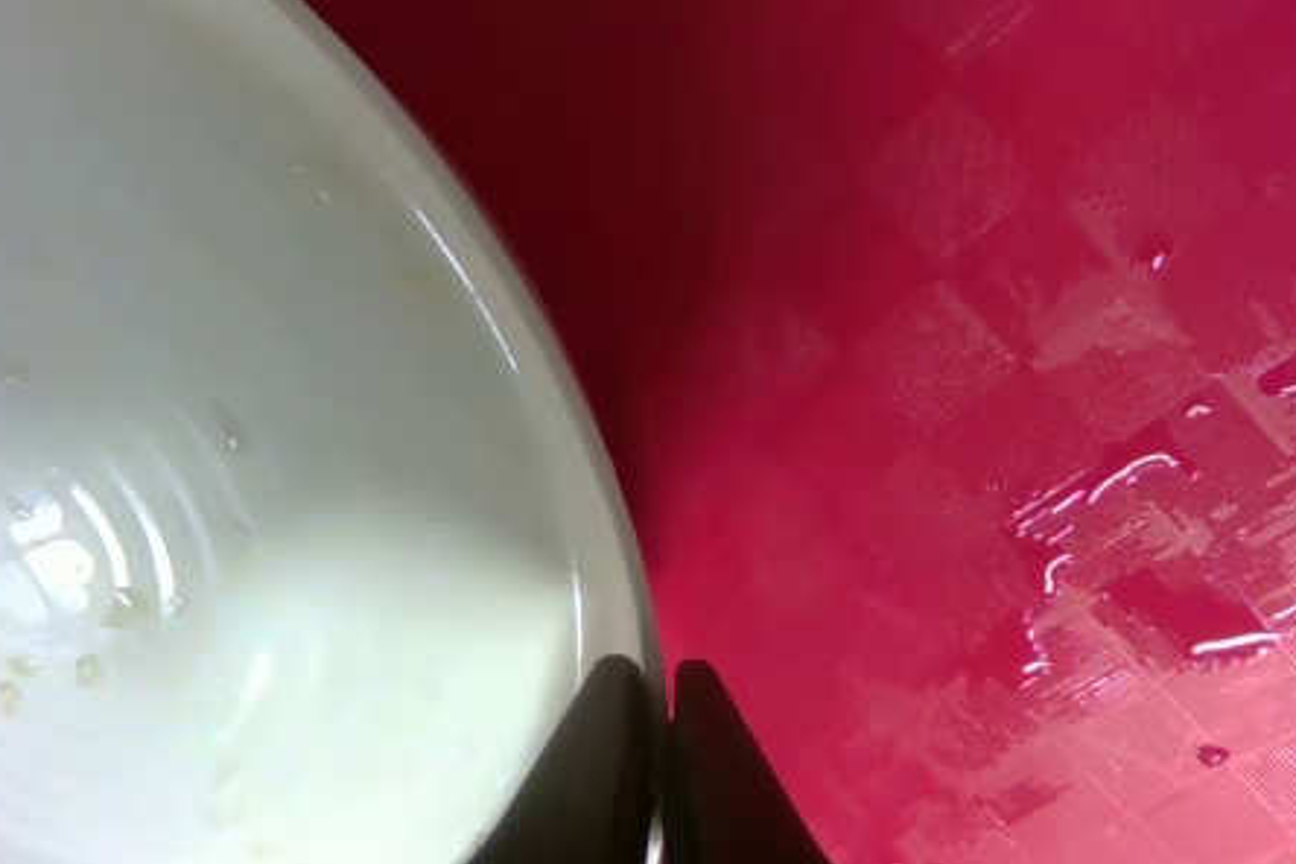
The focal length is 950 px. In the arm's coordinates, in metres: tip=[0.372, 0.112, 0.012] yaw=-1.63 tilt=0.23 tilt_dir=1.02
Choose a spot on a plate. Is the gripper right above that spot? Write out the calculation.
Plate: pixel (164, 421)
Going straight down, the gripper lands at: (681, 608)
Offset right in the image ≈ -0.055 m
Offset up in the image ≈ 0.023 m
Image right, in the arm's axes = (cos(yaw), sin(yaw)) = (cos(-1.63), sin(-1.63)) = (-0.059, -0.998)
Image up, in the arm's axes = (-sin(yaw), cos(yaw)) = (0.998, -0.059)
Move = offset right * image right + offset up * image up = -0.055 * (-0.059, -0.998) + 0.023 * (0.998, -0.059) = (0.026, 0.054) m
Goal = tip + move = (0.372, 0.112) + (0.026, 0.054) = (0.398, 0.166) m
Distance to move = sqrt(0.026^2 + 0.054^2) = 0.060 m
Lined up (within 0.02 m)? 0.060 >= 0.02, so no
